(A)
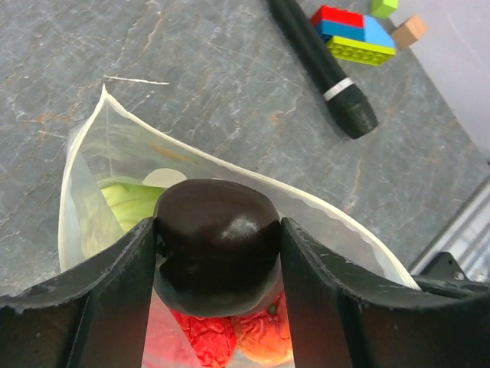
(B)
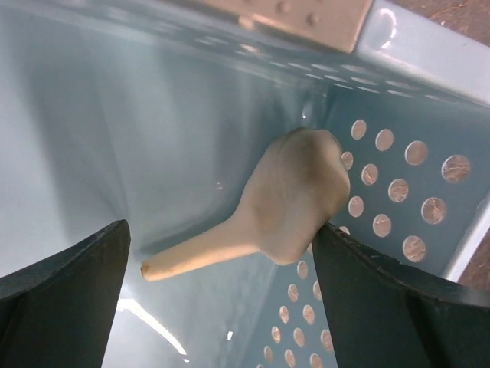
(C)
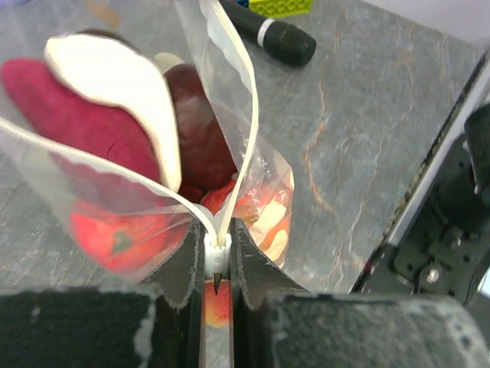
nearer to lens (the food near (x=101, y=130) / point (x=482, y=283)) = the food near (x=101, y=130)
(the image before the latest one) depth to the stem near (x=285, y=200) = 0.14 m
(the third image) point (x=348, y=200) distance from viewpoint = 0.36 m
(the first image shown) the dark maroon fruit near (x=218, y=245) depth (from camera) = 0.13 m
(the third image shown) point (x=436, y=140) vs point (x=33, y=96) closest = point (x=33, y=96)
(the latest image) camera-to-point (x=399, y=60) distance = 0.46 m
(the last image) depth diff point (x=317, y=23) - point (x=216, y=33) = 0.31 m
